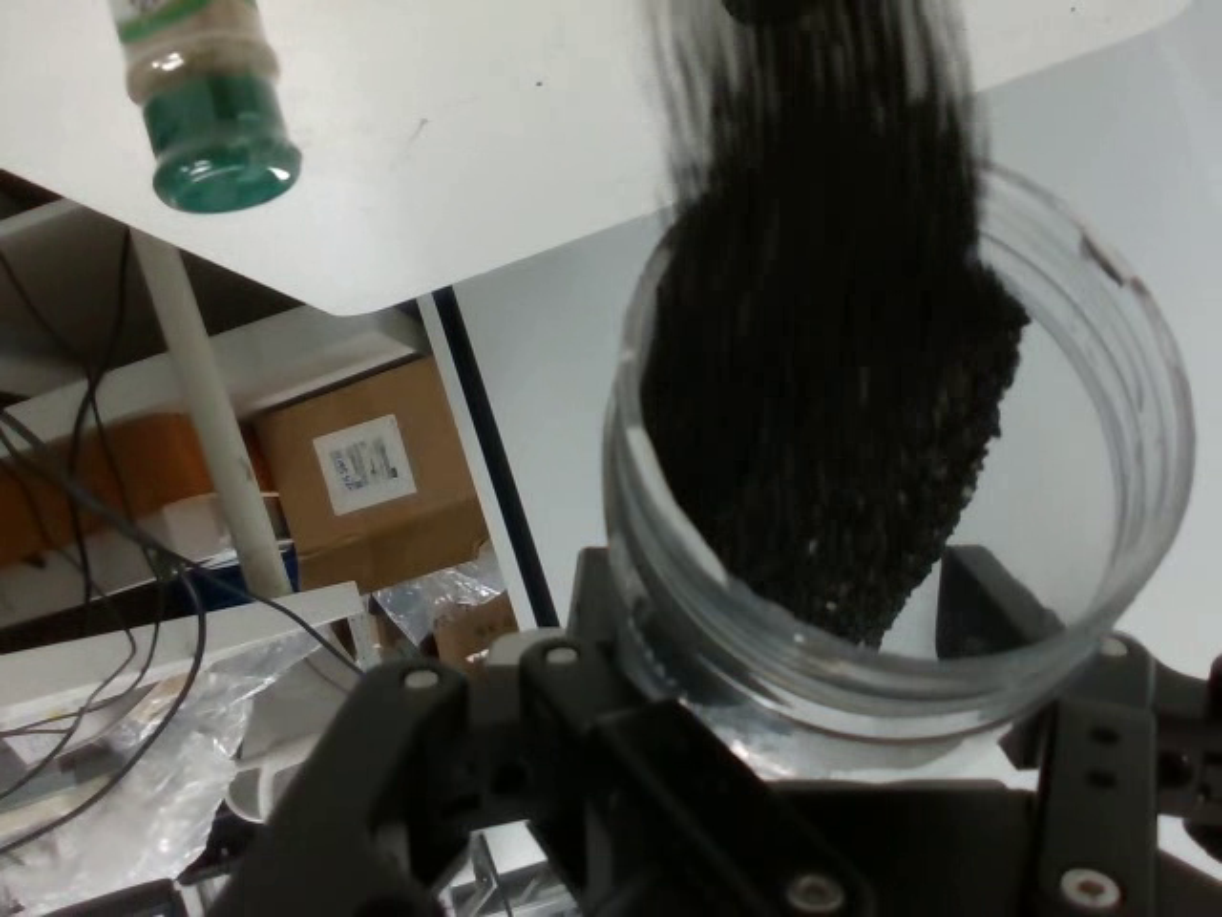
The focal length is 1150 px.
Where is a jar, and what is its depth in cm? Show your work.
Pixel: (201, 58)
Endpoints: (143, 113), (276, 79)
Span in the image = sqrt((276 - 143)^2 + (113 - 79)^2) = 137 px
Physical span: about 3.4 cm
Distance = focal length * physical span / span in the image = 1150 * 3.4 / 137 = 28.5 cm
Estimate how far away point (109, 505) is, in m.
1.241
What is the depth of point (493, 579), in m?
1.393
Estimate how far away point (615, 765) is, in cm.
11.3
